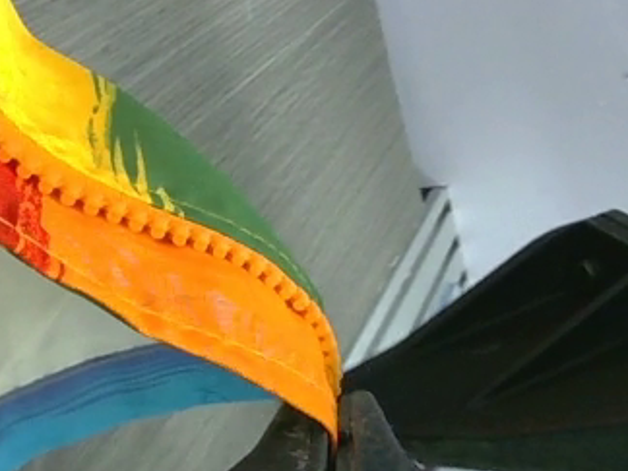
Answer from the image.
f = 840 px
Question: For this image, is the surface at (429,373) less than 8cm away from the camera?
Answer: No

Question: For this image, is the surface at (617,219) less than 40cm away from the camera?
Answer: Yes

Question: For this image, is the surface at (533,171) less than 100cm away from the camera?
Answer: Yes

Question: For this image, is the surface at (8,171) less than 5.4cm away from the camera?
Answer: No

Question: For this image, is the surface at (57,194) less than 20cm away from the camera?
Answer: Yes

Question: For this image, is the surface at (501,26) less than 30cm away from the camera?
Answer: No

